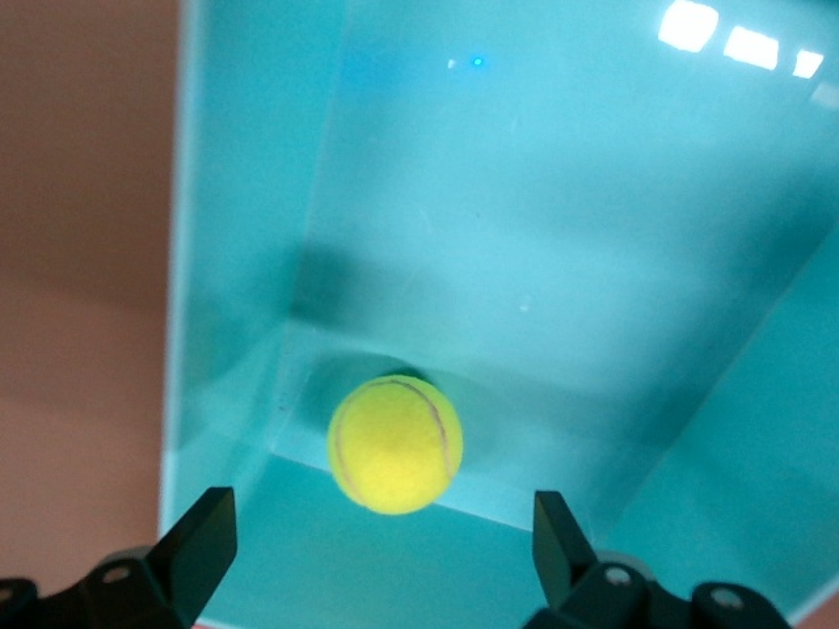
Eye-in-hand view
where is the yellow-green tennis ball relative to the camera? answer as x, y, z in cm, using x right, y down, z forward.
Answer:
(-1.3, 5.6, 22.8)
